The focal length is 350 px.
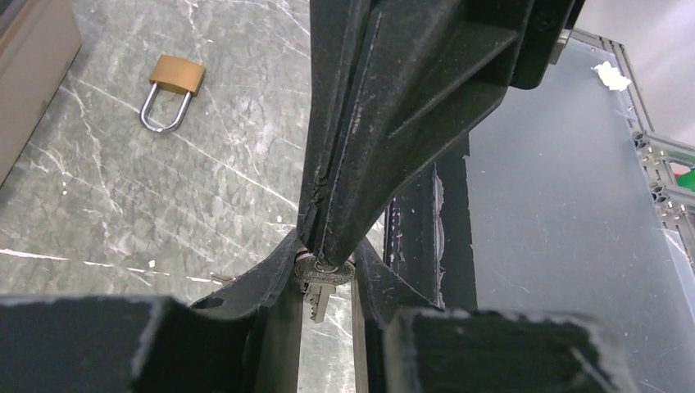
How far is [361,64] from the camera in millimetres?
76

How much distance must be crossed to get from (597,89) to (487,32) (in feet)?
2.702

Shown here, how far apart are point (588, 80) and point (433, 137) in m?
0.827

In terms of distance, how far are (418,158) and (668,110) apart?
1149 mm

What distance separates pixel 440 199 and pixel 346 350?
0.469m

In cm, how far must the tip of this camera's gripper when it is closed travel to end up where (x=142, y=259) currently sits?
30.3

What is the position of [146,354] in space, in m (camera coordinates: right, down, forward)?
(-0.018, 0.014, 0.031)

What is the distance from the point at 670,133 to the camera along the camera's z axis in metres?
0.868

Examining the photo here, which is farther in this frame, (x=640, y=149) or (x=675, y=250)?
(x=640, y=149)

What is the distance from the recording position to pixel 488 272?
470mm

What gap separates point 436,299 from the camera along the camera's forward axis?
0.433 m

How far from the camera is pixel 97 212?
0.373 metres

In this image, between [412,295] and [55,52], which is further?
[55,52]

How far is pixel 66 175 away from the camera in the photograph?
38.0 cm

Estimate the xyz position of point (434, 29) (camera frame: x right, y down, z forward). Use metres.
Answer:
(0.017, -0.033, 0.069)

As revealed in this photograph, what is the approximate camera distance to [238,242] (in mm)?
401

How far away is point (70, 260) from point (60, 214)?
52 millimetres

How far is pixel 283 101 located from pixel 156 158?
18.4 centimetres

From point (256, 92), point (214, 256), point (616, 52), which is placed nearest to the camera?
point (214, 256)

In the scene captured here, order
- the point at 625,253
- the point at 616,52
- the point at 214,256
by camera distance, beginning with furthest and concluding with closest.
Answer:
1. the point at 616,52
2. the point at 625,253
3. the point at 214,256

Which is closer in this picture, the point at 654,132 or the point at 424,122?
the point at 424,122

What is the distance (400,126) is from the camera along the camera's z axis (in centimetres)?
8.9

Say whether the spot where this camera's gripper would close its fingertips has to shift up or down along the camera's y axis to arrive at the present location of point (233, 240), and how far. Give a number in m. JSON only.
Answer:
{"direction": "down", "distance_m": 0.030}

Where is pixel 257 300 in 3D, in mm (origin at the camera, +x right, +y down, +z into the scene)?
(-20, 22, 78)

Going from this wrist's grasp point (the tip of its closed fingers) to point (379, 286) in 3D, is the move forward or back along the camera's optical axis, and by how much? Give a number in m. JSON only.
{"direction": "back", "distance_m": 0.061}

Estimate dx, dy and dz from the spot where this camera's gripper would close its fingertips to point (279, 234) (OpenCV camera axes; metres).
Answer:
(-0.073, 0.025, 0.268)

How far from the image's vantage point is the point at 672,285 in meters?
0.556
